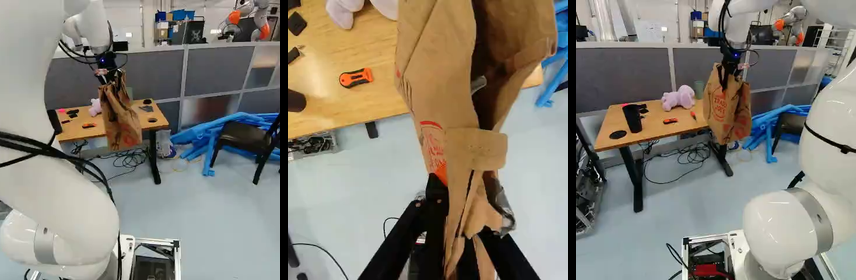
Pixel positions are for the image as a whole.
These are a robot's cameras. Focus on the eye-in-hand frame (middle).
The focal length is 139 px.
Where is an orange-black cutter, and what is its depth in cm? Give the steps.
Location: (356, 77)
Opposite edges: (339, 82), (372, 74)
Apparent size = √((372 - 339)² + (82 - 74)²) = 34 px
Real size ≈ 10.8 cm
Distance from the camera = focal length · real size / apparent size = 139 · 10.8 / 34 = 44.2 cm
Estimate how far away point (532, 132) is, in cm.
118.7
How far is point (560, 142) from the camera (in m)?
1.191
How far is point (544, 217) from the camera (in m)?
1.232
